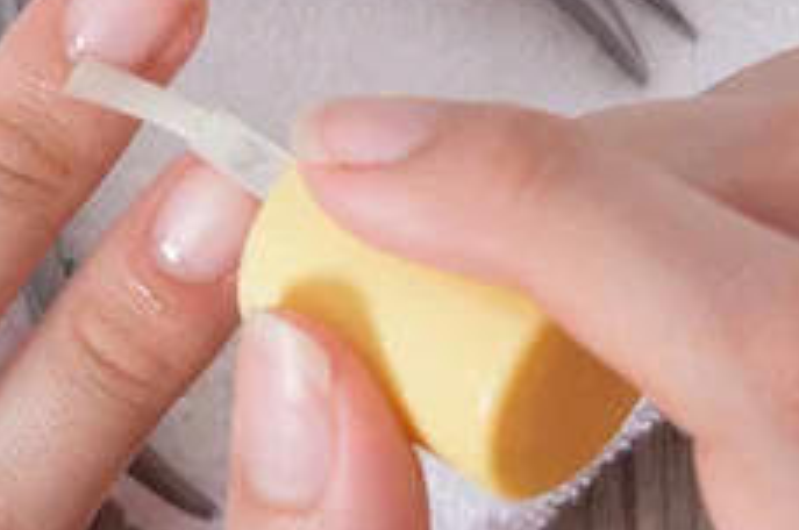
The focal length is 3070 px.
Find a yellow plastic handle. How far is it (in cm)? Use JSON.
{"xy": [441, 350], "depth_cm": 24.6}
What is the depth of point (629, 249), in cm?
24.1
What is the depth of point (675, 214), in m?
0.244
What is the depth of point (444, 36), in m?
0.349
